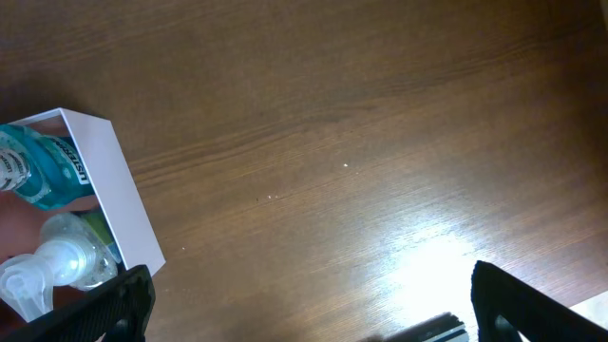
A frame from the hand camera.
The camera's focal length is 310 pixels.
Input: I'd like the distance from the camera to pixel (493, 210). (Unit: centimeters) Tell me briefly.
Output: From the lens, pixel (493, 210) is about 44.1 cm away.
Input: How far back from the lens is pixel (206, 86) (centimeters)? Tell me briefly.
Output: From where the picture was taken, pixel (206, 86) is about 38.9 cm away.
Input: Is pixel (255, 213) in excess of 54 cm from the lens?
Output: no
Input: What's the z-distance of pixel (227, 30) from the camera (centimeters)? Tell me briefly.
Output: Pixel (227, 30) sits 39.0 cm from the camera.
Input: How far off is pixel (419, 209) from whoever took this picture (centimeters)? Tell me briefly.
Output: The range from the camera to pixel (419, 209) is 42.8 cm.
